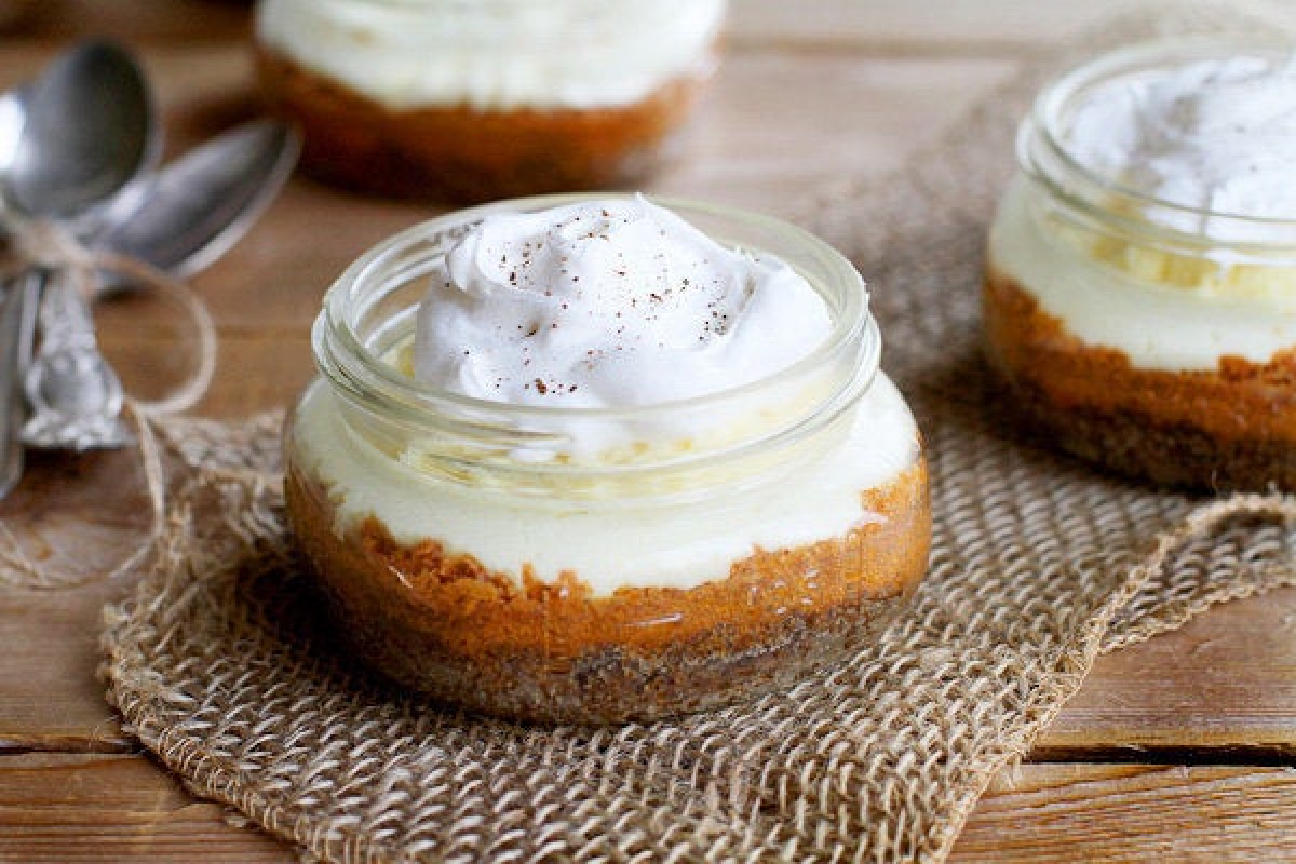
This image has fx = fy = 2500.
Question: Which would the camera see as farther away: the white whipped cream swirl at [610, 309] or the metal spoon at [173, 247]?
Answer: metal spoon

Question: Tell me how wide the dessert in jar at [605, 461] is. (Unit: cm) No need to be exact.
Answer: 9

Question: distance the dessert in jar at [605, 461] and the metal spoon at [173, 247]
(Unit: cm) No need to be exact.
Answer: 19

